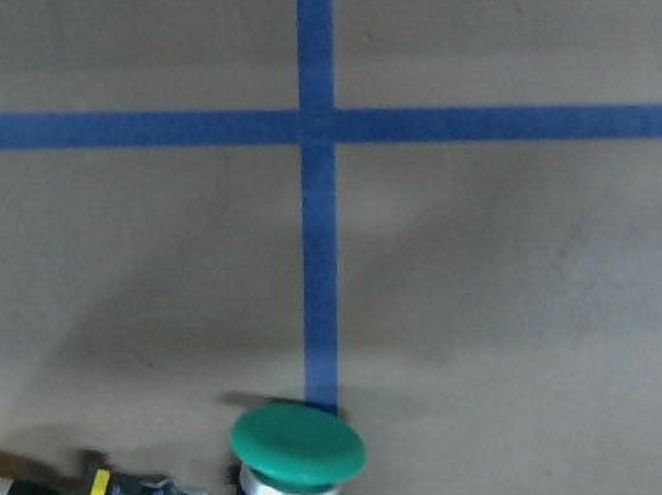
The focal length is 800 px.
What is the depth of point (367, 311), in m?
0.240
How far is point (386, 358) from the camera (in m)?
0.243
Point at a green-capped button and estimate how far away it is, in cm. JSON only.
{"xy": [296, 445], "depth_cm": 21.8}
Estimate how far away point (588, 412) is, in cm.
24.9
